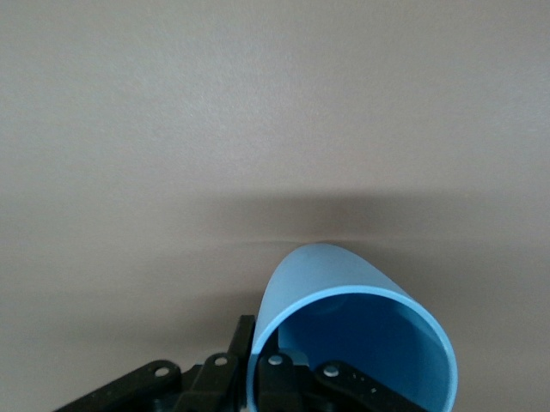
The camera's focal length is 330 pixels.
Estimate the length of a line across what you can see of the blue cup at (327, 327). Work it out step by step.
Real size ~ 6.9 cm
Edges: (256, 327), (441, 327)
Apparent size = 441 - 256 = 185 px
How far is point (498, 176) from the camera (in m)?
0.216
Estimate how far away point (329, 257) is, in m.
0.171
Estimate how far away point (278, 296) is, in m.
0.138
